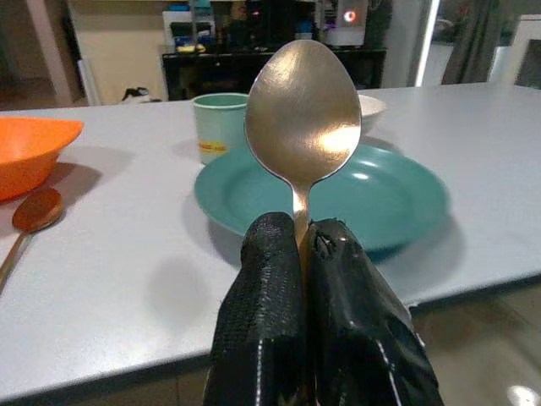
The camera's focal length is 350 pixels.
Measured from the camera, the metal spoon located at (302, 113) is 4.7 in away.
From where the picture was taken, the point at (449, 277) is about 10.1 in away.
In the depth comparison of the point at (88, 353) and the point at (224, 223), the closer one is the point at (88, 353).
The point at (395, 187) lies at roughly 13.9 in from the camera.
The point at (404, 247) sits 11.4 in from the camera.
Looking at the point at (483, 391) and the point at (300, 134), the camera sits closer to the point at (300, 134).
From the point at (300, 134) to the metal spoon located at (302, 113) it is 0.3 in.
